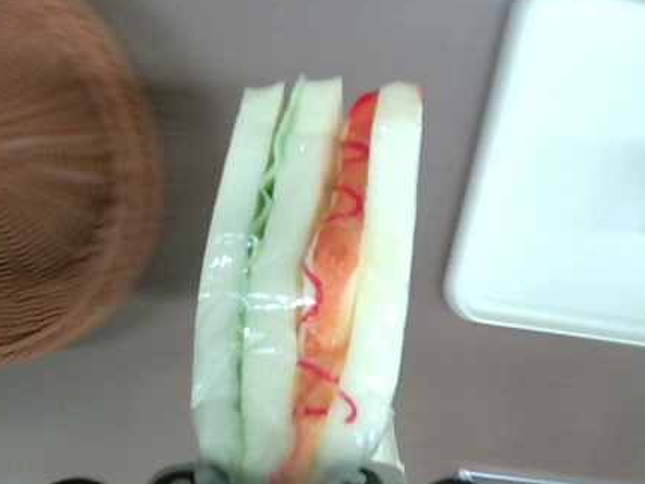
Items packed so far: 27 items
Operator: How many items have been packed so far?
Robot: 27 items
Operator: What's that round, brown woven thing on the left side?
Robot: A basket
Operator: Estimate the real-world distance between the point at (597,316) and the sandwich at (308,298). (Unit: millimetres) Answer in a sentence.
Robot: The segment joining the point at (597,316) and the sandwich at (308,298) has a length of 421 millimetres.
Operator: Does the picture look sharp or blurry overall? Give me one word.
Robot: Blurry
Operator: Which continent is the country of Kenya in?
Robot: Kenya is in Africa.
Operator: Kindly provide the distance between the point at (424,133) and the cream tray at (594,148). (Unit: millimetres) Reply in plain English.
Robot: Straight-line distance, the point at (424,133) to the cream tray at (594,148): 131 millimetres.
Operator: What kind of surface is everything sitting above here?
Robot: A plain grey surface
